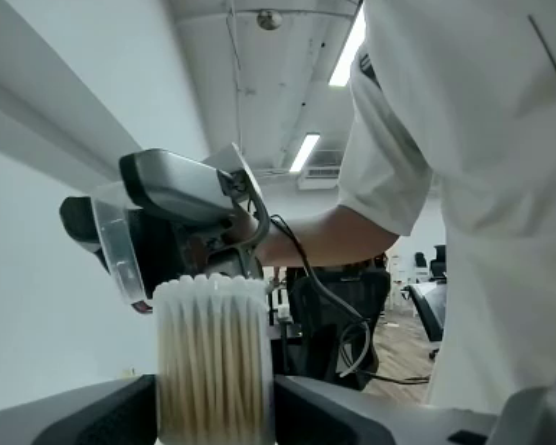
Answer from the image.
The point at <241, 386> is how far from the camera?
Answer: 0.081 m
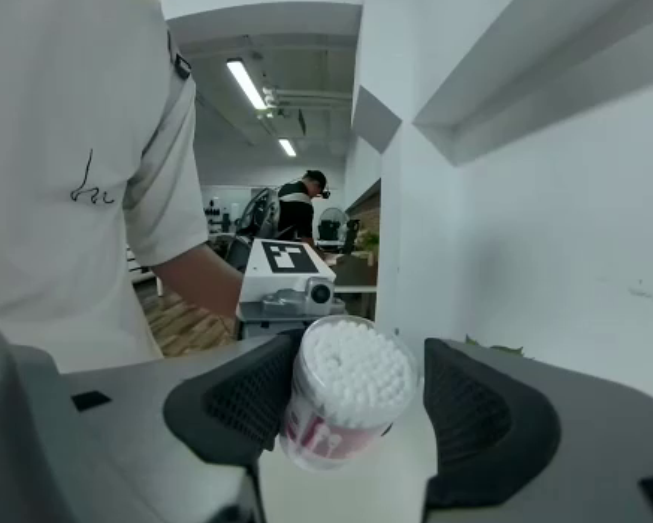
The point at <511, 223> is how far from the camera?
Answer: 0.412 m
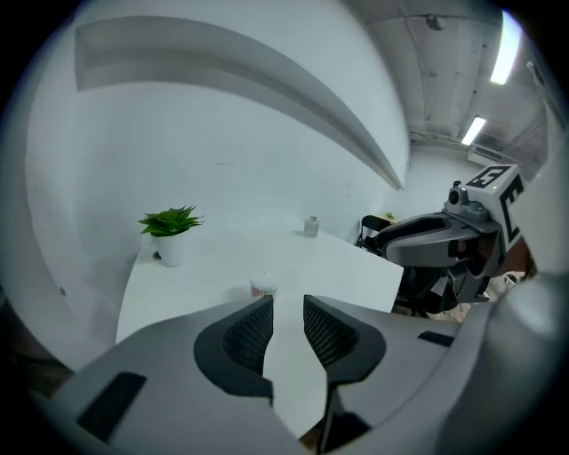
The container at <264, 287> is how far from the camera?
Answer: 0.217 m
